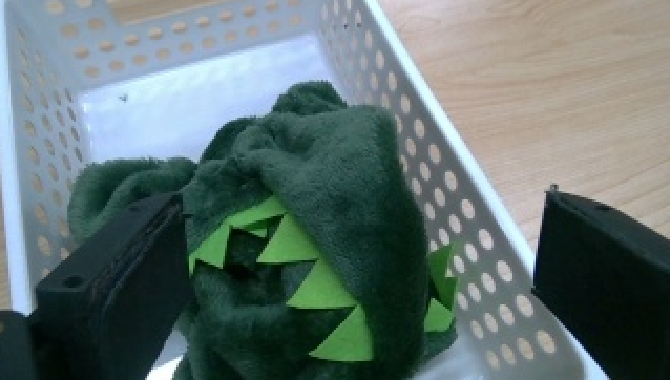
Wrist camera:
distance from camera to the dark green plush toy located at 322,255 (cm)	14
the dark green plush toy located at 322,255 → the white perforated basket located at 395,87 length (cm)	11
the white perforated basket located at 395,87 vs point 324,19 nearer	white perforated basket located at 395,87
